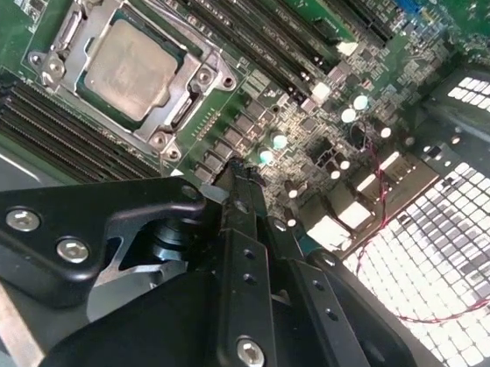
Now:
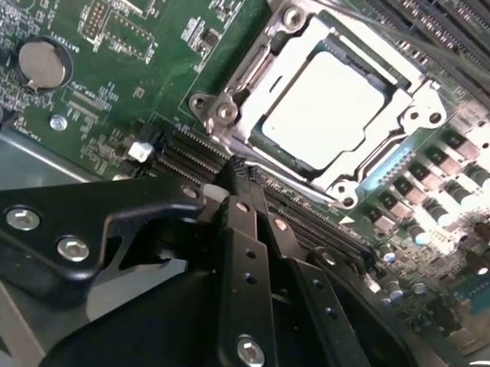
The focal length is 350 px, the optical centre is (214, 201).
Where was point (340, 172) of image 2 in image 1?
[156, 125]
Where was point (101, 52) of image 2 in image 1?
out of view
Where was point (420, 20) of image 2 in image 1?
[198, 0]
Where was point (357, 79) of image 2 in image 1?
[151, 43]
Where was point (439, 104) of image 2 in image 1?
[229, 71]
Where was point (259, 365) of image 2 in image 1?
on the gripper
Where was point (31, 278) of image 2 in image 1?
on the gripper
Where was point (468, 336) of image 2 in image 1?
hidden
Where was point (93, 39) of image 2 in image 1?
out of view
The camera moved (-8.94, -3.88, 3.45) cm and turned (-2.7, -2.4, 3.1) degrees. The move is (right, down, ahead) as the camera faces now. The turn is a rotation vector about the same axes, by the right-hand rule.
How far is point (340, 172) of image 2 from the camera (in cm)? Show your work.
In image 1: (156, 125)
Lens distortion: small
With the camera's turn undone = (156, 125) rotated by (2.7, 2.4, -3.1) degrees = (166, 111)
Shift in x = 166 - 340 = -174 px
Pixels from centre = 166 - 214 = -48 px
Depth = (focal length × move right - pixels from centre × move ahead) / shift = (350 × (-8.94) - (-48) × 3.45) / (-174) = (-3129 - (-165.6)) / (-174) = -2963.4 / (-174) = 17.0 cm
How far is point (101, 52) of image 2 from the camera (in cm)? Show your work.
In image 1: out of view, so can't triangulate
Depth ≈ 15.1 cm
